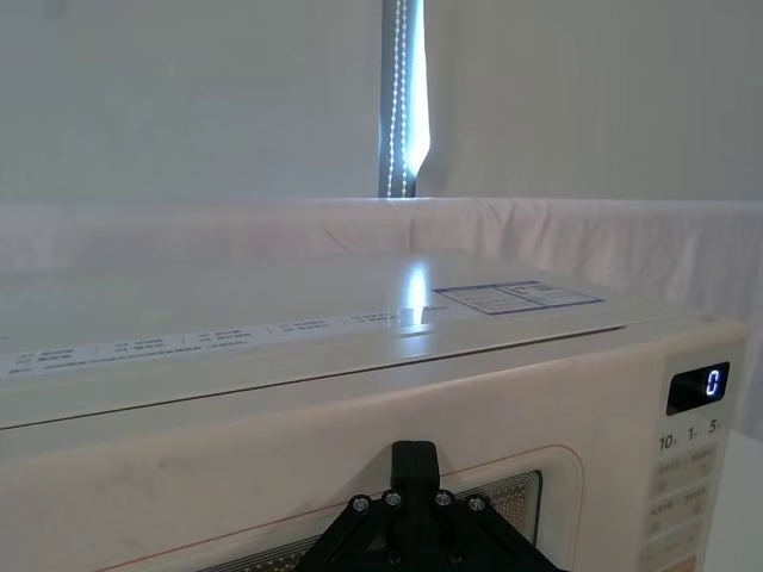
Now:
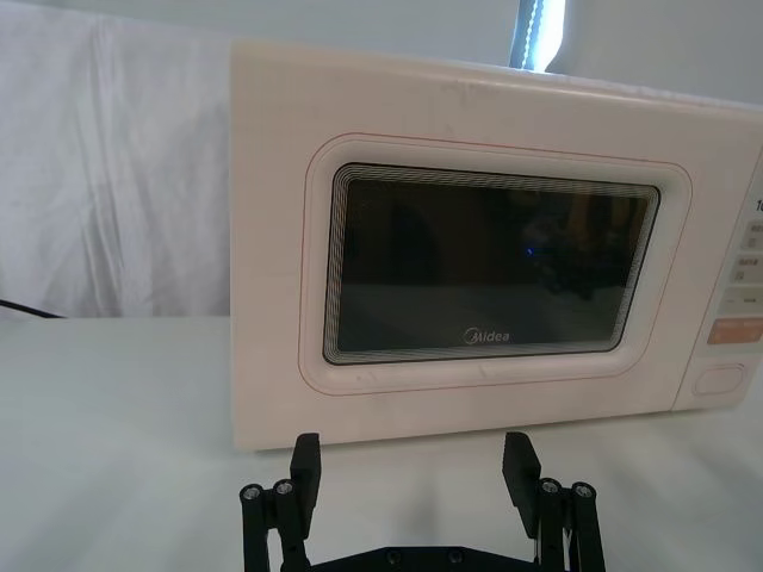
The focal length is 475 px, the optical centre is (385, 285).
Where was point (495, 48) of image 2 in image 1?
[358, 156]
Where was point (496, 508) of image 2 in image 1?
out of view
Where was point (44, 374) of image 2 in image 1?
out of view
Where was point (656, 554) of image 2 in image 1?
out of view
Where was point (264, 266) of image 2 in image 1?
out of view
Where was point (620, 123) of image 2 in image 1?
[460, 426]
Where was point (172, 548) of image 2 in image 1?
out of view
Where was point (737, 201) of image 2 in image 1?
[639, 452]
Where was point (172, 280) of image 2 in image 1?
out of view
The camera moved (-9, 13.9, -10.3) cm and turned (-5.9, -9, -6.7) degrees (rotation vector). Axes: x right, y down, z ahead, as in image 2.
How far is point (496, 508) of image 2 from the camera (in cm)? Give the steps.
In image 1: out of view, so can't triangulate
Depth ≈ 29.0 cm
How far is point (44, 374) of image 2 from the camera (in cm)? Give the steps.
In image 1: out of view, so can't triangulate
Depth ≈ 38.1 cm
